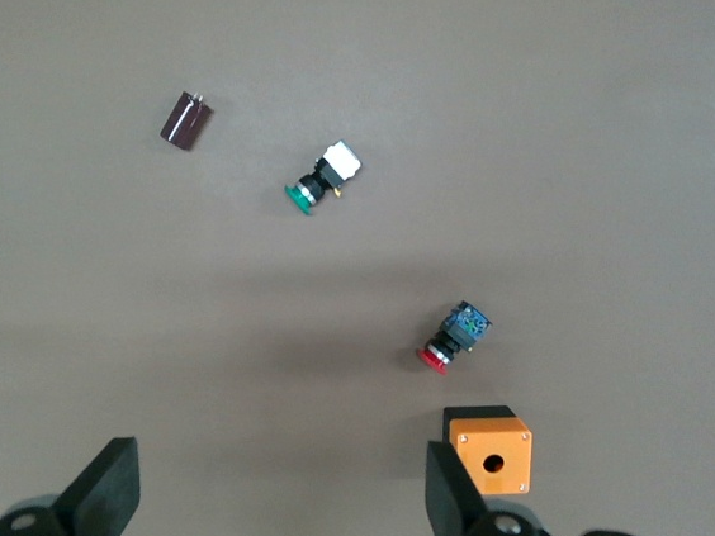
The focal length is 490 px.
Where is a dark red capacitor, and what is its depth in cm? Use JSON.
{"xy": [190, 113], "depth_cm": 48.9}
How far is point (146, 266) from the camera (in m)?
0.542
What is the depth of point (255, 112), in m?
0.511
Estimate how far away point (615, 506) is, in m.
0.584
